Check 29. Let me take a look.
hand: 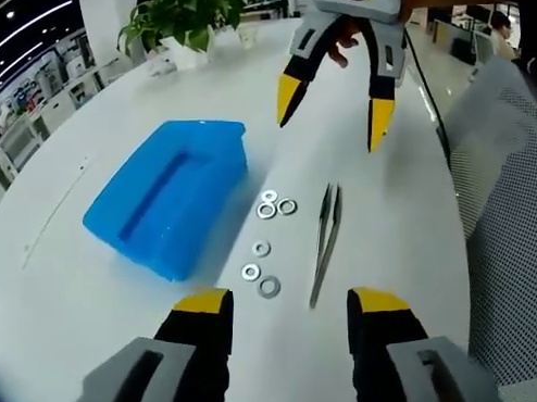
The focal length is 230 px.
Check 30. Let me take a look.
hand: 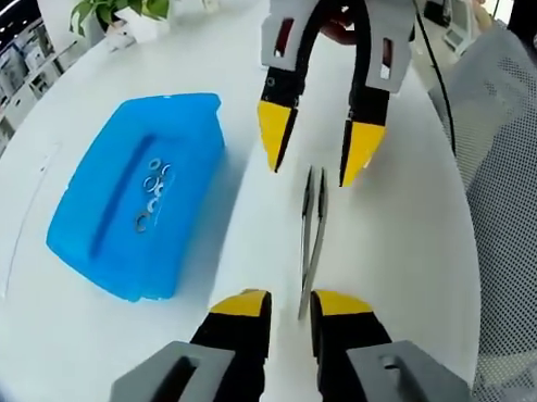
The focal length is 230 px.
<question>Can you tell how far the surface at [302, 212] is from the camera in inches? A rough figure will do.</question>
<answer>7</answer>
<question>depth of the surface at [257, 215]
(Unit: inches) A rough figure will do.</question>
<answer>7</answer>
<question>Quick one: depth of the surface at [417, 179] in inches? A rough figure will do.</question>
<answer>7</answer>
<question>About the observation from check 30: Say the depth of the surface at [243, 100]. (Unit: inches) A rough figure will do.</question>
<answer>10</answer>
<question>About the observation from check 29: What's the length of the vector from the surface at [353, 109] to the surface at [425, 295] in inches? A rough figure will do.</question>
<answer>11</answer>
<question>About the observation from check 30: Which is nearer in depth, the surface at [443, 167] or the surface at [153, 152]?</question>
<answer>surface at [443, 167]</answer>
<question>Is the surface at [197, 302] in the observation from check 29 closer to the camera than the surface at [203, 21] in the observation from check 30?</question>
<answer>Yes.</answer>
